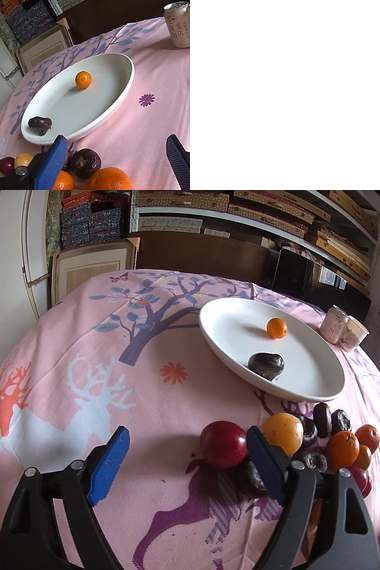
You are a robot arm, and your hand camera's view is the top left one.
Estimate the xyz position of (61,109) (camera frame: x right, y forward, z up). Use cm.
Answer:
(-7.1, 34.9, -3.0)

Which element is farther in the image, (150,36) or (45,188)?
(150,36)

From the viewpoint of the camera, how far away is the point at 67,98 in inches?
14.61

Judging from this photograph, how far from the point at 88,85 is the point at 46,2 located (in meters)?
1.236

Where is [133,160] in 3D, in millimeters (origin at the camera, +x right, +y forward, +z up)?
(44, 187, -78)

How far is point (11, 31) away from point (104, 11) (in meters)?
1.037

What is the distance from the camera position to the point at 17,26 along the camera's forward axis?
1.465m

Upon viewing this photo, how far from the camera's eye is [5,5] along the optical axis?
134.7 centimetres

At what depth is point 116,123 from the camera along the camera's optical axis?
0.247m

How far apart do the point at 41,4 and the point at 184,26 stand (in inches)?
53.40

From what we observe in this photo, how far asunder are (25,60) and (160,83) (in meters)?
1.489

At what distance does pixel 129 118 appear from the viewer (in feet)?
0.792

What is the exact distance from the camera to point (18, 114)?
0.464 meters

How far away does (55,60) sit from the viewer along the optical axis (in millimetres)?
647

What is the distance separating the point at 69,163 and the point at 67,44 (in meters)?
1.170

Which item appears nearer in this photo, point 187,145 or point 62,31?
point 187,145

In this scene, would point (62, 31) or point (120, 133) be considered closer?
point (120, 133)

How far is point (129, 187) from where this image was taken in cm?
14.3

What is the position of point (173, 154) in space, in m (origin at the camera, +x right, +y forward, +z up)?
(0.048, 0.092, -0.038)

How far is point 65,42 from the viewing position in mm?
1267

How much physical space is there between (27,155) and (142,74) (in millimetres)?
250

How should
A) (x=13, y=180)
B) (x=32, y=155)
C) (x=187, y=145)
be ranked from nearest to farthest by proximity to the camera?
(x=13, y=180) < (x=187, y=145) < (x=32, y=155)

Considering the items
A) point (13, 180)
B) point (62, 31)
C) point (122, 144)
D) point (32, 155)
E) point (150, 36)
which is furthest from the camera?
point (62, 31)
